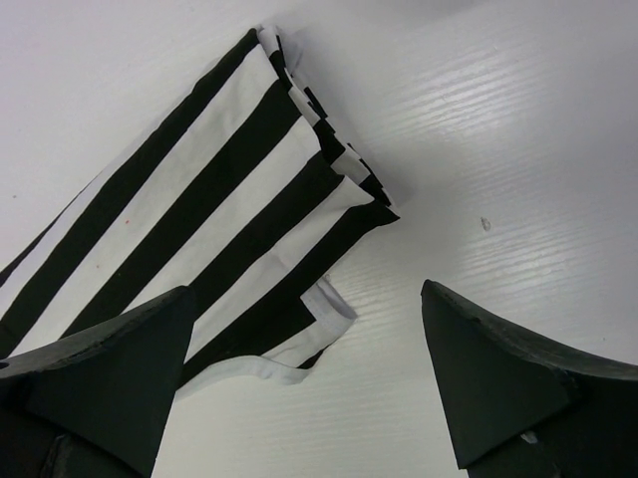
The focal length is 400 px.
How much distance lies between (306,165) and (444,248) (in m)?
0.086

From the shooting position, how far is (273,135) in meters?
0.211

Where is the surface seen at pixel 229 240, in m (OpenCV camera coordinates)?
(-0.057, -0.001, 0.232)

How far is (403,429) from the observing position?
23.4 cm

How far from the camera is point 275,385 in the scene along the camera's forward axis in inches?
9.77

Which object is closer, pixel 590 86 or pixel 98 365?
pixel 98 365

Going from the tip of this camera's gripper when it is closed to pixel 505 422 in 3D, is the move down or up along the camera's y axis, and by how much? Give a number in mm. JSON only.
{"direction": "down", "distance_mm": 19}

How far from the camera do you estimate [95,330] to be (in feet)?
0.316

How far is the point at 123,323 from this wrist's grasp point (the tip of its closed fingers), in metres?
0.068

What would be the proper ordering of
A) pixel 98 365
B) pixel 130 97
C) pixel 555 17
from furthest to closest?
pixel 130 97
pixel 555 17
pixel 98 365

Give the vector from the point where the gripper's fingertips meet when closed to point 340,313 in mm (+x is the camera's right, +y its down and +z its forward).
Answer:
(15, 23, 80)

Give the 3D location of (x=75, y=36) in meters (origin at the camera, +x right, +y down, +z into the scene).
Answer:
(-0.153, -0.126, 0.233)

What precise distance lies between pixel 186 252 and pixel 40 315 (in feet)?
0.440

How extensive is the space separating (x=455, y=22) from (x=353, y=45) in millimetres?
51

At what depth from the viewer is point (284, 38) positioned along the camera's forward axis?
8.15 inches

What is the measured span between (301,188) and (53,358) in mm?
144

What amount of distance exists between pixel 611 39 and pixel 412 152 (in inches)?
4.00

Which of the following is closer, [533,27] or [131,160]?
[533,27]

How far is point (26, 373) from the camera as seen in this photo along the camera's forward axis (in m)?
0.065

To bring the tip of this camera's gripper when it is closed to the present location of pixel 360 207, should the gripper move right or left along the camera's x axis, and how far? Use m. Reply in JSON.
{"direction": "right", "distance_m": 0.024}

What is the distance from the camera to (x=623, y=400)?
0.049 metres

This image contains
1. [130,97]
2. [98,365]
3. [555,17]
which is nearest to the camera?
[98,365]

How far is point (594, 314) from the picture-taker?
19.8cm

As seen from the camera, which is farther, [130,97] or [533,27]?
[130,97]

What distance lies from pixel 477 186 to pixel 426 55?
0.235 ft

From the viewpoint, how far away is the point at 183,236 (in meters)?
0.238

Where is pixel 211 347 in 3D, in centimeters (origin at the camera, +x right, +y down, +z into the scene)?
(-7.3, 6.8, 25.0)
